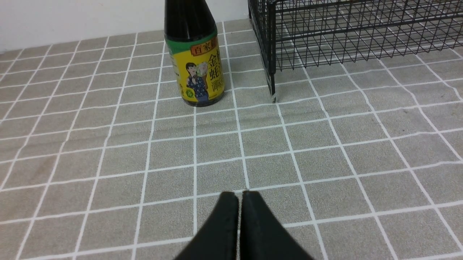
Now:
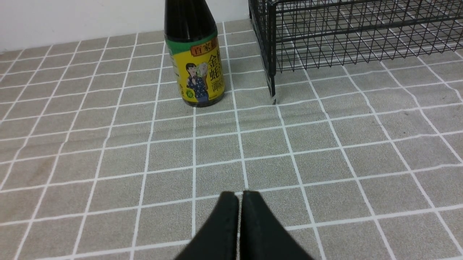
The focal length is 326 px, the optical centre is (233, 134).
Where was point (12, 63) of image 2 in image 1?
[12, 63]
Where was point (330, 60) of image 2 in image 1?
[330, 58]
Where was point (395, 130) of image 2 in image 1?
[395, 128]
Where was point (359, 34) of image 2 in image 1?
[358, 33]
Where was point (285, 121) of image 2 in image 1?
[285, 120]
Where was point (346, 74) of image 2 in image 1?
[345, 72]
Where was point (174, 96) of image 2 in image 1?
[174, 95]
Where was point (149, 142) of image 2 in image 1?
[149, 140]
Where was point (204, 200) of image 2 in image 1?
[205, 198]
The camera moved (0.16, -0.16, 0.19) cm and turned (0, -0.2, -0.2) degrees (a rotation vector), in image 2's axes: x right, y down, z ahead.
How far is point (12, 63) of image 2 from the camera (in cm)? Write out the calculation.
Match in image 1: (12, 63)
Lens distortion: small
Corrected for the turn = (12, 63) rotated by (0, 0.2, 0.2) degrees = (14, 62)
Parallax in x = 14 - 12 = 2 px, too small to triangulate
Depth ~ 52.4 cm
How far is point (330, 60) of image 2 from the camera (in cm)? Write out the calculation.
Match in image 1: (330, 58)
Lens distortion: small
Corrected for the turn = (330, 58) rotated by (0, 0.2, 0.2) degrees = (332, 58)
Parallax in x = 332 - 330 = 2 px, too small to triangulate
Depth ~ 43.7 cm
